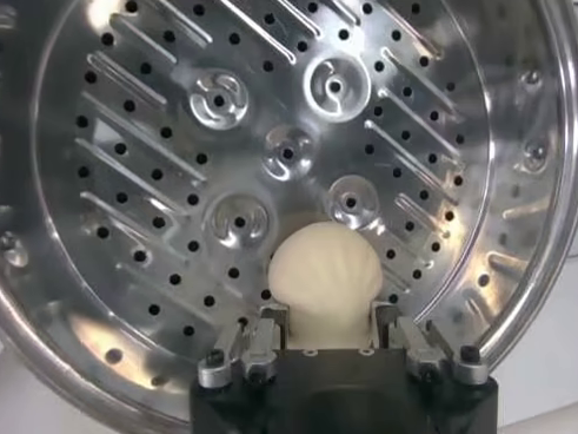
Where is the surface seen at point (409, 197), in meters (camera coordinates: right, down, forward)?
(0.081, -0.013, 0.257)

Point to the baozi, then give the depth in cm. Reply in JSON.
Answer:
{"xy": [324, 282], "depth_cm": 22.8}

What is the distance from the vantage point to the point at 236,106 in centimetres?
23.5

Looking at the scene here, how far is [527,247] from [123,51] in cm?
25.5

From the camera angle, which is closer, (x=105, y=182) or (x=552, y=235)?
(x=552, y=235)

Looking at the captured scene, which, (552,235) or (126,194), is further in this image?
(126,194)

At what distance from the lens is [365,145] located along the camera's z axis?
0.25m

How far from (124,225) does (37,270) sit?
0.161 ft

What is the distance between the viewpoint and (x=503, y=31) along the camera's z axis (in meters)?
0.22

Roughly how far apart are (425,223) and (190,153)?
15.9 cm

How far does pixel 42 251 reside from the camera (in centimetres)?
21.2

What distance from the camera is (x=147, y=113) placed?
22.9cm

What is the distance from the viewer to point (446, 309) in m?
0.25

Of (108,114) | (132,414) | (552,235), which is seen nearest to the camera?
(132,414)

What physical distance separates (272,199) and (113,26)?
131mm

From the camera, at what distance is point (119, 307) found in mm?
235

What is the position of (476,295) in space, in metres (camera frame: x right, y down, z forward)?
(0.116, 0.049, 0.233)

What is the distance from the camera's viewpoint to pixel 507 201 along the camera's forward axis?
23.7cm
